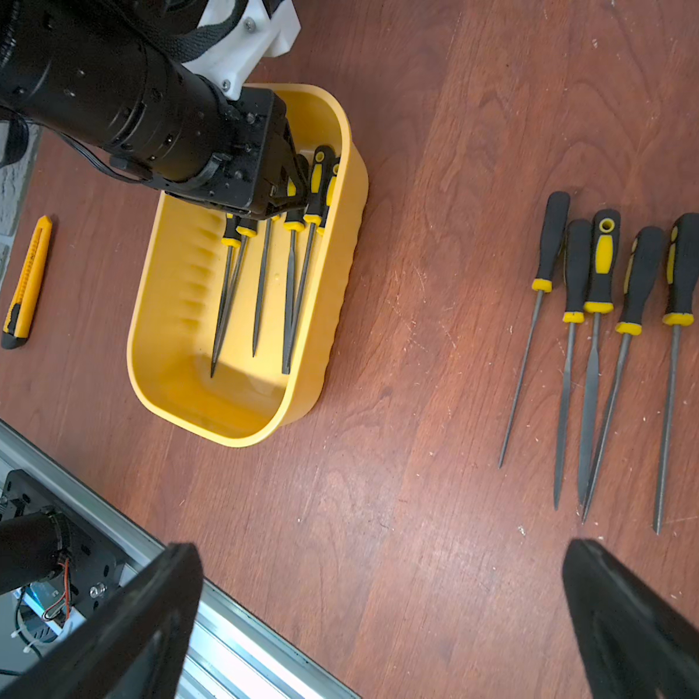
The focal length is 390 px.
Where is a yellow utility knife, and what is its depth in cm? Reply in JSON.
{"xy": [20, 314], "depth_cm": 47.1}
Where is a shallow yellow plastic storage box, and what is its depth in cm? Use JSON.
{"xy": [234, 406], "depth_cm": 34.4}
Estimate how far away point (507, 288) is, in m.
0.277
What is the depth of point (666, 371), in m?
0.241
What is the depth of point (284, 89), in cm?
28.1
